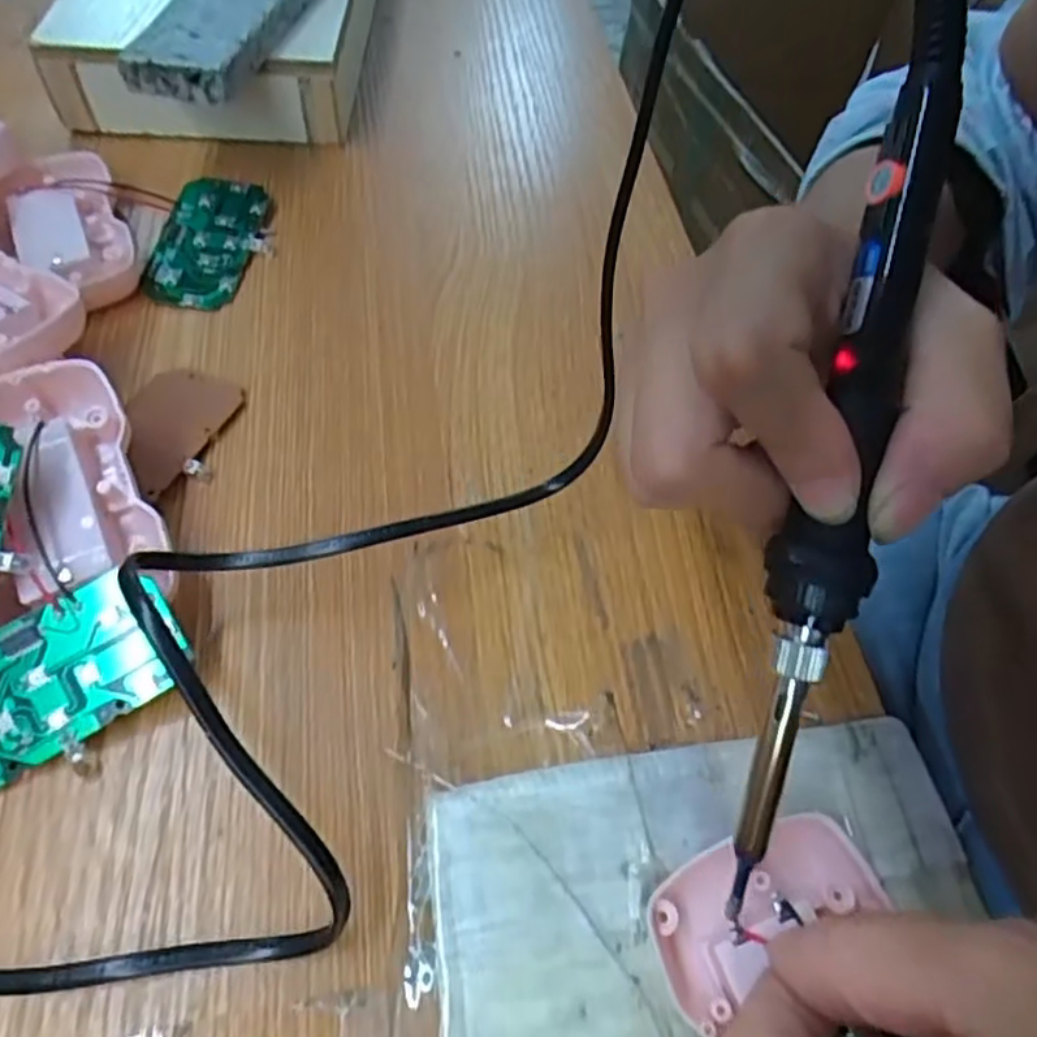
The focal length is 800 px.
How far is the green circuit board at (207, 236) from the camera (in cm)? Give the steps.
Edge pixels: (235, 181), (180, 309)
Real size ~ 6.0 cm
Apparent size = sqrt((235 - 180)**2 + (309 - 181)**2) = 139 px
Distance from the camera = focal length * real size / apparent size = 800 * 6.0 / 139 = 34.5 cm
